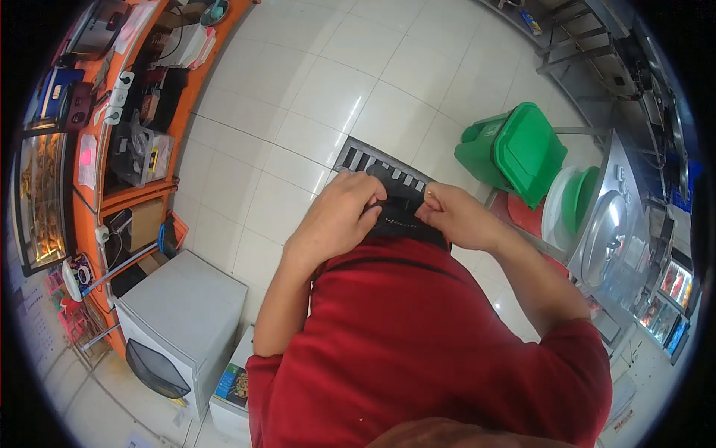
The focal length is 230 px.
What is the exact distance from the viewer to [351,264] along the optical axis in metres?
0.33

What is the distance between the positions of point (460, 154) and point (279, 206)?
114.7cm

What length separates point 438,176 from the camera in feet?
4.26

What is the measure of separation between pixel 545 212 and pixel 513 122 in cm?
45.2

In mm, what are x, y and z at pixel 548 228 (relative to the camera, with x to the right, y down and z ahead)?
(918, -10, 822)

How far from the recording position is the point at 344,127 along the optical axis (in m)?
1.23

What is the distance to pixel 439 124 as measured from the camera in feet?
4.00

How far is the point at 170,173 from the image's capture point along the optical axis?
113.4 cm

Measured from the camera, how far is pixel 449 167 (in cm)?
128.0

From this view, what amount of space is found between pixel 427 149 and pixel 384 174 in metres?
0.31

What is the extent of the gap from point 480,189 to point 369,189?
126.0cm

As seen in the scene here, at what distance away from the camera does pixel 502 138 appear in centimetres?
73.4

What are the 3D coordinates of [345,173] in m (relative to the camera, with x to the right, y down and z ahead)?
(-0.019, -0.082, 0.324)

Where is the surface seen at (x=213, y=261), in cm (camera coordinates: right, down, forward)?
(-107.5, 23.2, 145.3)

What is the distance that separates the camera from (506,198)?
1179 millimetres

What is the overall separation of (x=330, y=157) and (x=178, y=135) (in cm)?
106.8

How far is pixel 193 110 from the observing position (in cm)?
110.9
